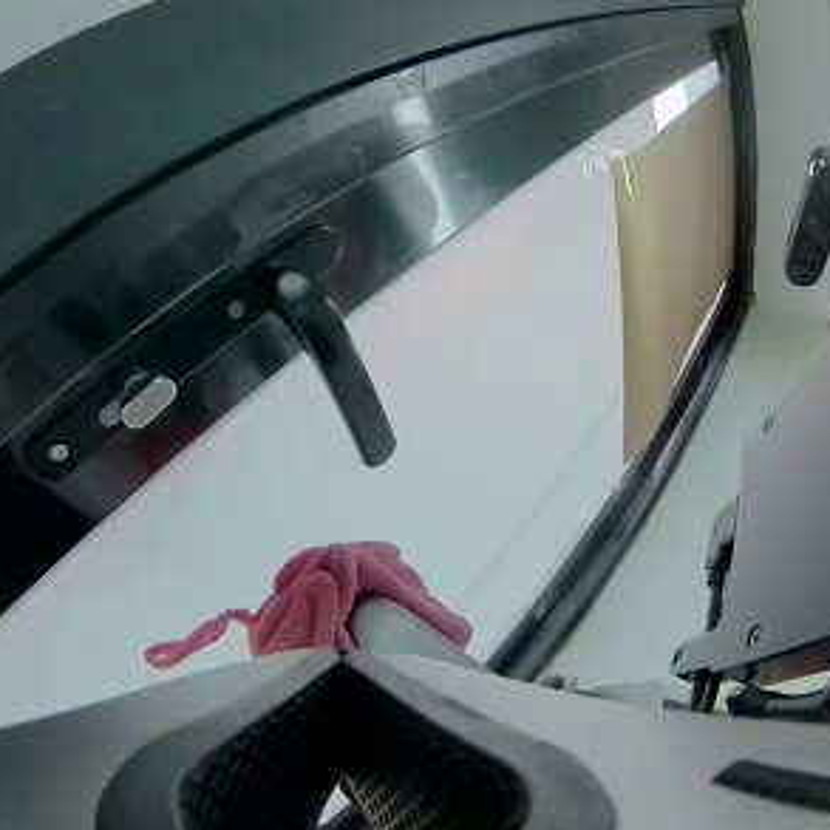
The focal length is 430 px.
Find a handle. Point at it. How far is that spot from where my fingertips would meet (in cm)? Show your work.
Where the fingertips would meet: pixel (386, 614), depth ≈ 11.0 cm
Handle: pixel (332, 361), depth ≈ 21.4 cm
Ahead = object depth − fingertip depth = 21.4 − 11.0 = 10.4 cm
Right of the fingertips ≈ -2.0 cm
Down from the fingertips ≈ -8.2 cm
Total distance = √(ahead² + right² + down²) = √(10.4² + (-2.0)² + (-8.2)²) = 13.4 cm
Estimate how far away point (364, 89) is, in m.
0.186
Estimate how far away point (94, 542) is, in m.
0.242
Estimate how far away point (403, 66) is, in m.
0.193
